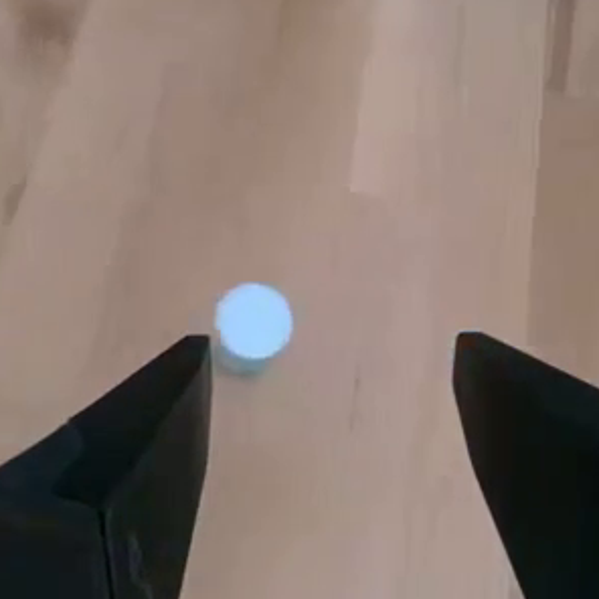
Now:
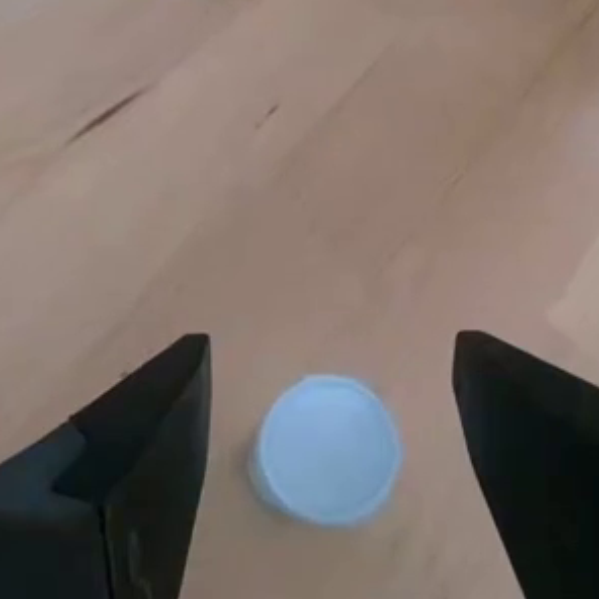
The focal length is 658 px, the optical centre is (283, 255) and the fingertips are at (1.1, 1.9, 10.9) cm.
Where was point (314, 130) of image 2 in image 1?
[157, 139]
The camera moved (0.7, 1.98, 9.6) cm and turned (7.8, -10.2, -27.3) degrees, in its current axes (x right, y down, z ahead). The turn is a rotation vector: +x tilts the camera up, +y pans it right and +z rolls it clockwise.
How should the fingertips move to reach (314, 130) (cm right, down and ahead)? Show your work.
Same point in image 1: (157, 139)
Lens distortion: small
Corrected for the turn = (157, 139) rotated by (-7.8, 10.2, 27.3) degrees = (317, 211)
Parallax in y = 211 − 130 = 81 px
Pixels from centre = 211 − 255 = -44 px
Depth = (focal length × move down − pixels from centre × move ahead) ÷ parallax = (658 × 1.98 − (-44) × 9.6) ÷ 81 = (1302.84 − (-422.4)) ÷ 81 = 1725.24 ÷ 81 = 21.3 cm
Right of the camera = (x − centre x) × depth ÷ focal length = (314 − 283) × 21.3 ÷ 658 = 1.0 cm
Down from the camera = (y − centre y) × depth ÷ focal length = (130 − 255) × 21.3 ÷ 658 = -4.0 cm
Offset = (right, down, depth) − fingertips = (1.0, -4.0, 21.3) − (1.1, 1.9, 10.9) = (-0.1, -5.9, 10.4) cm
Is that point where the fingertips would close? no
